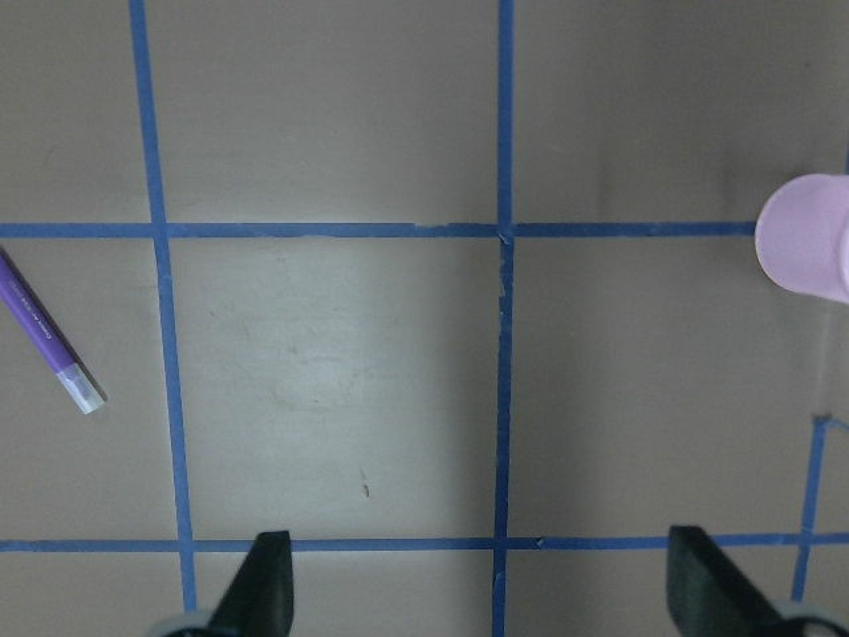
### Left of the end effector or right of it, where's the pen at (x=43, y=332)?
Left

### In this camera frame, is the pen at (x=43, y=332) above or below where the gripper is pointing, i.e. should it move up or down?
Up

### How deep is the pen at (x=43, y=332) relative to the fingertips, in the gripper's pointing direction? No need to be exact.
265 mm

